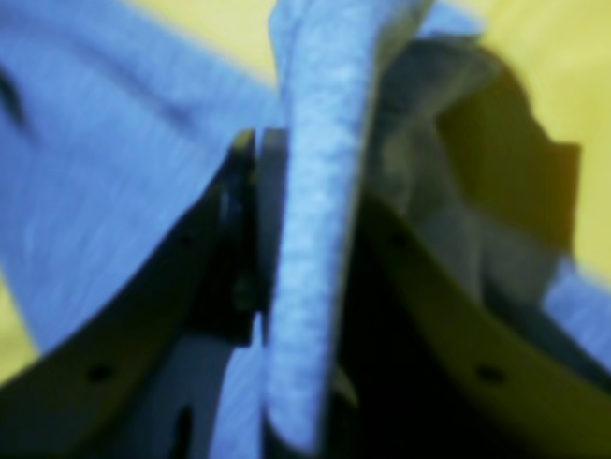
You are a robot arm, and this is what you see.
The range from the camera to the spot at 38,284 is 279 millimetres.
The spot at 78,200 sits 269 millimetres from the camera.
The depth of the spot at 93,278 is 257 millimetres.
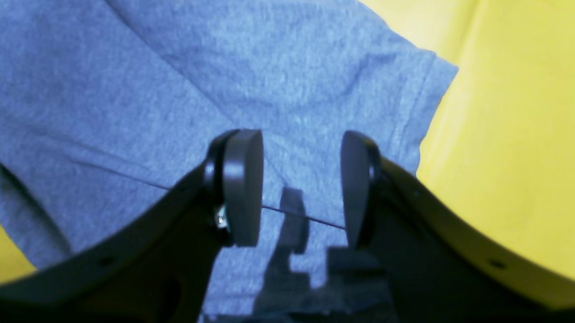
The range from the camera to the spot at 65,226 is 205 millimetres.
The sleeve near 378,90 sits 195 millimetres from the camera.
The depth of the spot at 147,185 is 219 millimetres.
